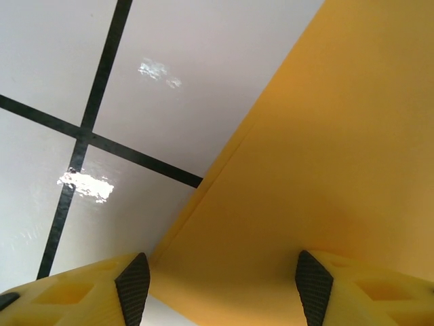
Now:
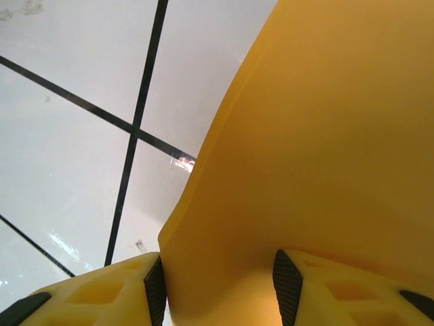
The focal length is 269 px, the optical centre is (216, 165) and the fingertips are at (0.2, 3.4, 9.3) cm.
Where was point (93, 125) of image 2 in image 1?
[14, 125]
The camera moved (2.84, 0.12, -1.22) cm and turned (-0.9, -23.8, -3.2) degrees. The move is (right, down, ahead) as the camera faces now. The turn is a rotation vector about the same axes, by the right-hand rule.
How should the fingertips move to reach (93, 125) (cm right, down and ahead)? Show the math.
In image 1: (14, 125)
Lens distortion: small
Without the rotation = (14, 125) rotated by (0.9, 23.8, 3.2) degrees = (155, 122)
Parallax in x = 155 - 93 = 62 px
Pixels from centre = 155 - 216 = -61 px
Depth = (focal length × move right - pixels from centre × move ahead) / parallax = (269 × 2.84 - (-61) × (-1.22)) / 62 = (763.96 - 74.42) / 62 = 689.54 / 62 = 11.1 cm
Right of the camera = (x - centre x) × depth / focal length = (93 - 216) × 11.1 / 269 = -5.1 cm
Down from the camera = (y - centre y) × depth / focal length = (125 - 165) × 11.1 / 269 = -1.7 cm
From the fingertips = (right, down, depth) - fingertips = (-5.1, -1.7, 11.1) - (0.2, 3.4, 9.3) = (-5.3, -5.1, 1.8) cm
Would closing now pinch that exact spot? no
